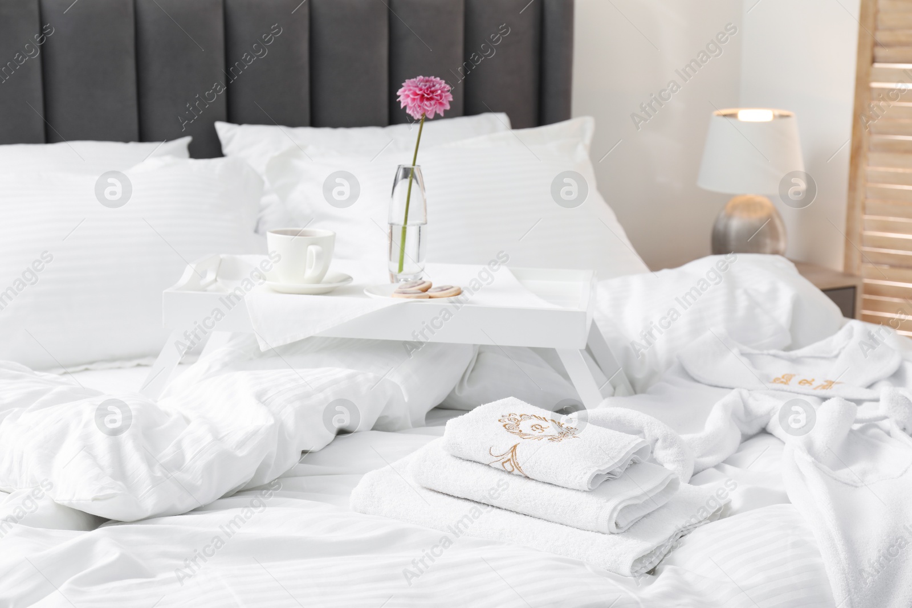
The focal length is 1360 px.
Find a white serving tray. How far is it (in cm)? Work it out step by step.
Position in the image: (408, 317)
Edge pixels: (164, 306), (598, 332)
Apparent span = √((598 - 164)² + (332 - 306)²) = 435 px
True span ≈ 51.6 cm
Distance from the camera = focal length × true span / apparent span = 1360 × 51.6 / 435 = 161.3 cm
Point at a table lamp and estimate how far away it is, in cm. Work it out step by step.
Position in the image: (750, 175)
Edge pixels: (746, 252), (753, 107)
Apparent span = √((753 - 746)² + (252 - 107)²) = 145 px
True span ≈ 26.9 cm
Distance from the camera = focal length × true span / apparent span = 1360 × 26.9 / 145 = 252.3 cm
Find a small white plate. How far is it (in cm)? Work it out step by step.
Position in the image: (392, 288)
Edge pixels: (364, 290), (464, 296)
Apparent span = √((464 - 364)² + (296 - 290)²) = 100 px
True span ≈ 12.3 cm
Distance from the camera = focal length × true span / apparent span = 1360 × 12.3 / 100 = 167.3 cm
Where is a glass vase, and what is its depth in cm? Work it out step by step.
Position in the image: (407, 225)
Edge pixels: (405, 280), (410, 165)
Apparent span = √((410 - 405)² + (280 - 165)²) = 115 px
True span ≈ 14.5 cm
Distance from the camera = focal length × true span / apparent span = 1360 × 14.5 / 115 = 171.5 cm
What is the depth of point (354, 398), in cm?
147.6
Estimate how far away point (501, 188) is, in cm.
208.8
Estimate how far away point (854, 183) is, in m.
2.63
